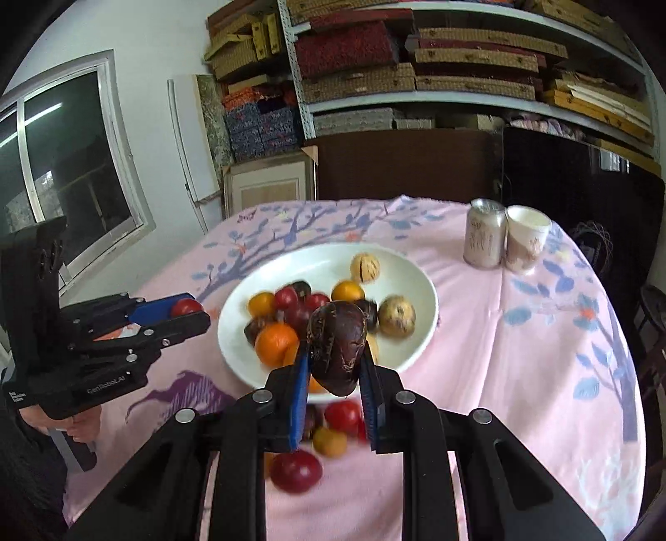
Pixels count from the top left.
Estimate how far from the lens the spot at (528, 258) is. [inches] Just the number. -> 11.3
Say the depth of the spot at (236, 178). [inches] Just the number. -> 53.8
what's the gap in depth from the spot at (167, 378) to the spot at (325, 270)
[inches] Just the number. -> 4.7
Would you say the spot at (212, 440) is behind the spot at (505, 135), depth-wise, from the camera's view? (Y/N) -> N
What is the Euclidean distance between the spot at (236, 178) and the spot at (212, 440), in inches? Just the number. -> 61.9
